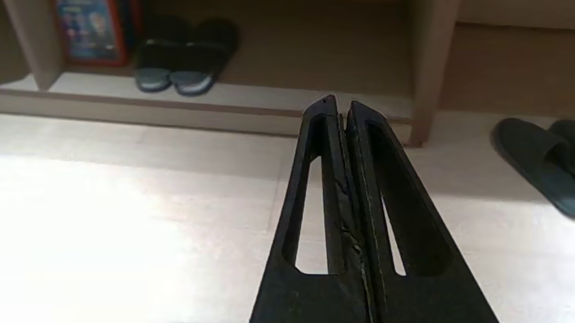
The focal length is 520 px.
Let me know the depth of the point at (x=151, y=195). Use inches.
Answer: Estimated at 39.5 in.
How far is the point at (x=62, y=107) from the point at (x=151, y=195)? Use inches.
Answer: I get 13.0 in.
I'm trying to figure out how much farther back the point at (x=95, y=82) is than the point at (x=3, y=270). Any idea? Use inches.
Answer: I'd say 9.6 in.
Can you tell me which is farther away, the point at (x=560, y=289) or the point at (x=98, y=15)?
Answer: The point at (x=98, y=15) is further.
